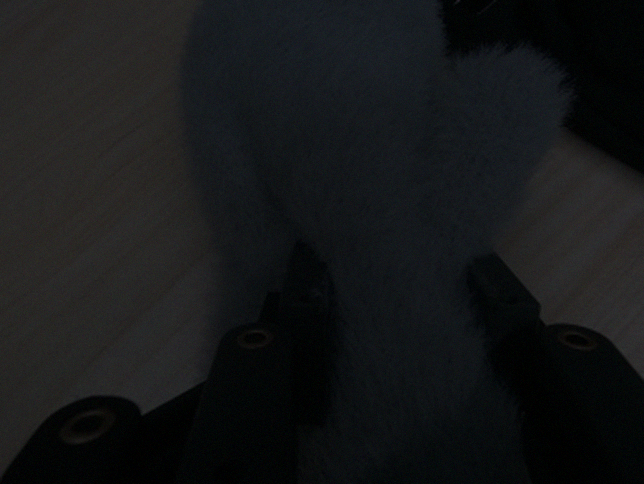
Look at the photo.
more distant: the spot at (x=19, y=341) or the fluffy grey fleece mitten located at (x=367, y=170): spot at (x=19, y=341)
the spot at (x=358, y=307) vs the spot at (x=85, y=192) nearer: spot at (x=358, y=307)
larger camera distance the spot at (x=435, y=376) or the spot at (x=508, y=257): spot at (x=508, y=257)
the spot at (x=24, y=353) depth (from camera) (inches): 5.1
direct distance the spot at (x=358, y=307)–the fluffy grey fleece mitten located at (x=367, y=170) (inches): 1.1
